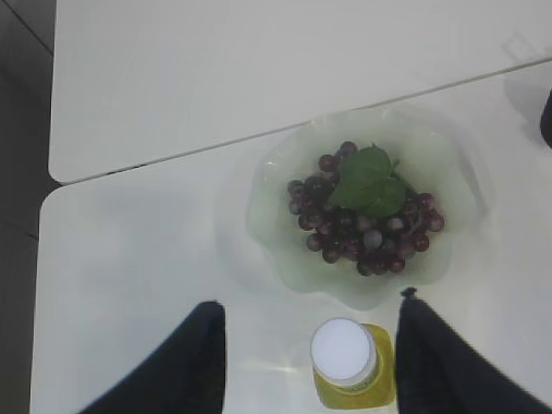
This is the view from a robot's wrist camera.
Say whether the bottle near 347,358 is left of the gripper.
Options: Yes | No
No
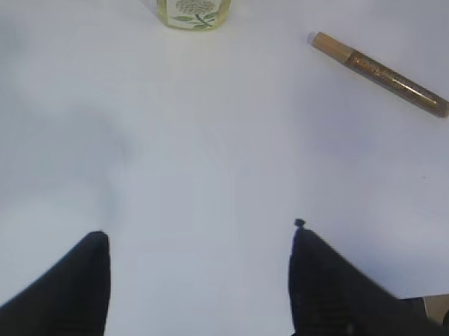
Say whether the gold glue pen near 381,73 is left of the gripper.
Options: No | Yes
No
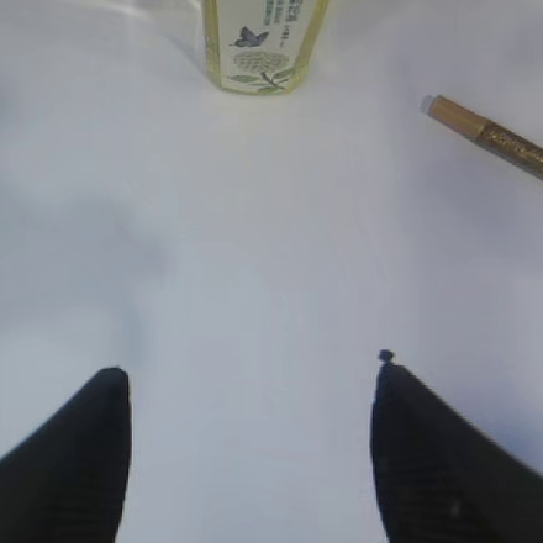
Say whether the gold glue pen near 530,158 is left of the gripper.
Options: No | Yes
No
